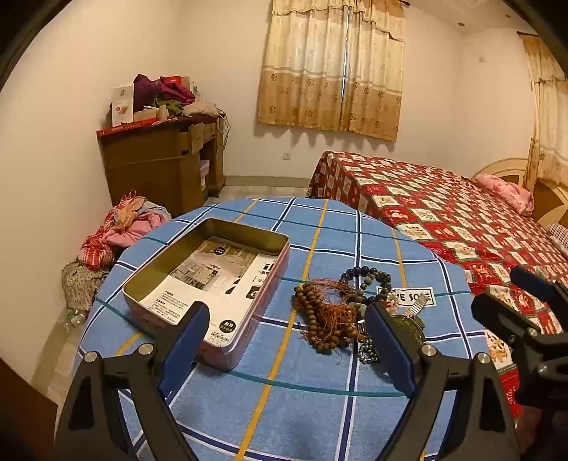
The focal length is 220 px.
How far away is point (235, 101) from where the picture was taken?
1.80 m

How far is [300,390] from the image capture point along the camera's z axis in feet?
0.57

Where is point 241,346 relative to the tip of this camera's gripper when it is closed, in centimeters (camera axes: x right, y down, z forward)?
(-4.4, 6.6, 6.6)

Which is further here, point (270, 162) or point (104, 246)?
point (270, 162)

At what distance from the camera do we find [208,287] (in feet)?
0.92

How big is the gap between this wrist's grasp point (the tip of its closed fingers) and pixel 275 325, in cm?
12.9

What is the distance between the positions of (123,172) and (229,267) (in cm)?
123.2

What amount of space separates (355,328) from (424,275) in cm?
18.3

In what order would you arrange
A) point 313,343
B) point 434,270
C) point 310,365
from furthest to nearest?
point 434,270
point 313,343
point 310,365

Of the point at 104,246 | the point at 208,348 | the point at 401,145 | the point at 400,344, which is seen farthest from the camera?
the point at 401,145

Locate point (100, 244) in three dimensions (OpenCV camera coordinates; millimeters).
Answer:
(-971, 0, 835)

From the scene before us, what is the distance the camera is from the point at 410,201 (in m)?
0.64

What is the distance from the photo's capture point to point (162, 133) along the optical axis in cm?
92.5

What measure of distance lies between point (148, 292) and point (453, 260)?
1.868 feet

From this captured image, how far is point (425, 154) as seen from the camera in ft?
6.85

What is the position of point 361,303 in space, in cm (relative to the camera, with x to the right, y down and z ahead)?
(9.7, 7.6, 26.3)

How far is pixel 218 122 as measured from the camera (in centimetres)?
167.3

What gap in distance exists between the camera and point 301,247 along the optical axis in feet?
1.23

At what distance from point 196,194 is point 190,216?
1.06 meters

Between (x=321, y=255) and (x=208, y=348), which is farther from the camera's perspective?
(x=321, y=255)

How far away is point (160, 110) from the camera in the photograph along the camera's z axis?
0.96 meters

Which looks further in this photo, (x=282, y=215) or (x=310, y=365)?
(x=282, y=215)

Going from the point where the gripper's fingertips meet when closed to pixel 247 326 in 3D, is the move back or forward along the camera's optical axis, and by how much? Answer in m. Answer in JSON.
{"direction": "forward", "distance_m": 0.070}

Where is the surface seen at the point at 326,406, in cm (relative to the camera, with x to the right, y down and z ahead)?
(3.7, 15.0, 15.8)

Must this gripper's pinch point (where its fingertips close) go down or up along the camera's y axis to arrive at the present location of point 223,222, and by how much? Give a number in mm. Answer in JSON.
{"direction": "up", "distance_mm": 70}

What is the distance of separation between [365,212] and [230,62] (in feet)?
6.64

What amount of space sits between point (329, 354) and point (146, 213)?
1.21 metres
